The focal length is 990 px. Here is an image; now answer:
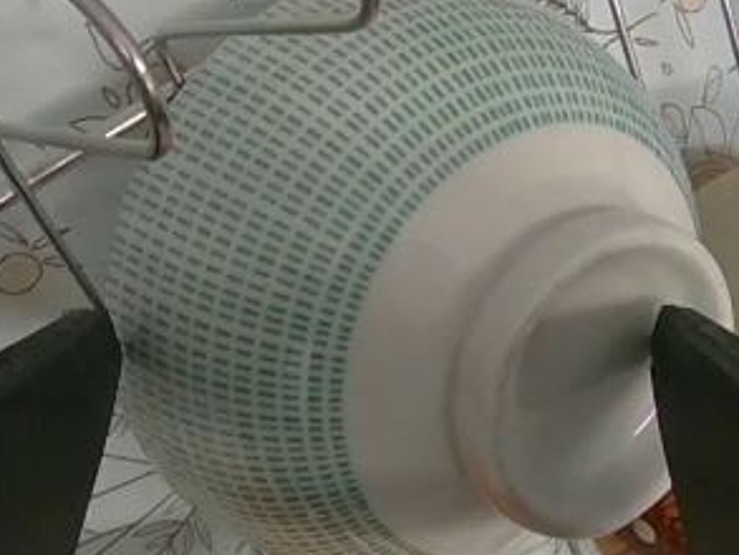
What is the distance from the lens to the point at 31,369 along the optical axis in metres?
0.118

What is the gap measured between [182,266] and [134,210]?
0.014 metres

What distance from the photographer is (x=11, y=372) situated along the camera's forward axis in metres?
0.116

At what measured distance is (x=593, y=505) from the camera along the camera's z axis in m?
0.143

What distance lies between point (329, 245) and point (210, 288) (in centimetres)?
1.8

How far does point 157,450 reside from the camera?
15.4cm

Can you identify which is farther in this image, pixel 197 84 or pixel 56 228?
pixel 56 228

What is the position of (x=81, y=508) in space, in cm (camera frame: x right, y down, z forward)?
(-3.9, 3.1, 13.8)

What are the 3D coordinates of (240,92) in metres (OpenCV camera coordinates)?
(-0.018, -0.027, 0.141)

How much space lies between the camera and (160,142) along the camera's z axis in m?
0.144

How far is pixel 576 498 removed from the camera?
0.460ft

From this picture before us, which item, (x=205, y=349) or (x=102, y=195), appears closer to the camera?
(x=205, y=349)

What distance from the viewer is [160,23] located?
0.181 m

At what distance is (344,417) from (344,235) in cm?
2.4

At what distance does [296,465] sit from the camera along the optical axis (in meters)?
0.137

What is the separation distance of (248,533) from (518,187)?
0.216 feet

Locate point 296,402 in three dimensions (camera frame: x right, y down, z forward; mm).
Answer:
(-10, 16, 133)

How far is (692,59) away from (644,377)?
0.135 m

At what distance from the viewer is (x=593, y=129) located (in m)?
0.141

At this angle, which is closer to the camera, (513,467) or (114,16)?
(513,467)

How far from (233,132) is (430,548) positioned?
2.57 inches
